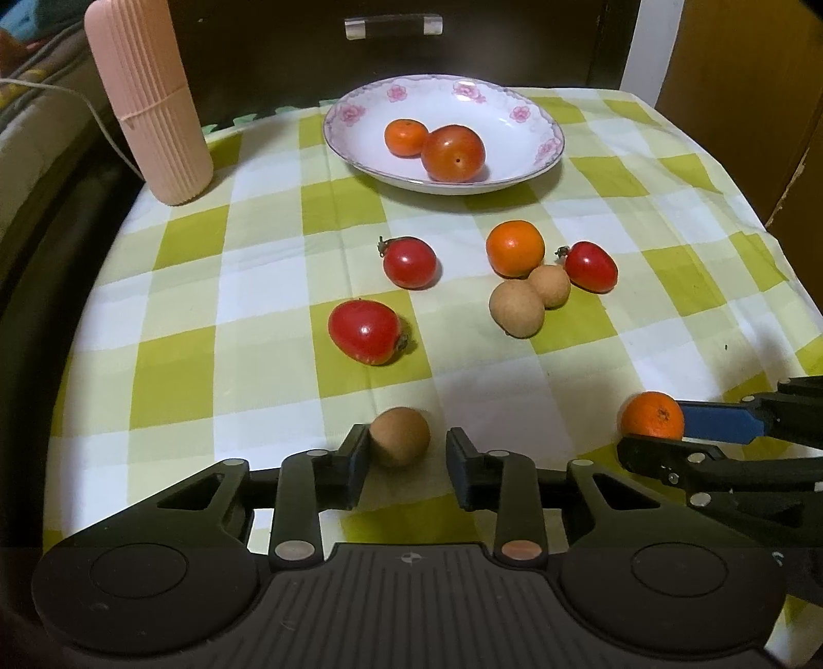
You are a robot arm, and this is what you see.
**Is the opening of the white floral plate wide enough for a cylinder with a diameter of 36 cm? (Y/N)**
N

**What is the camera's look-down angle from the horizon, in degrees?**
58 degrees

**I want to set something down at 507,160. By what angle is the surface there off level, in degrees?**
11 degrees

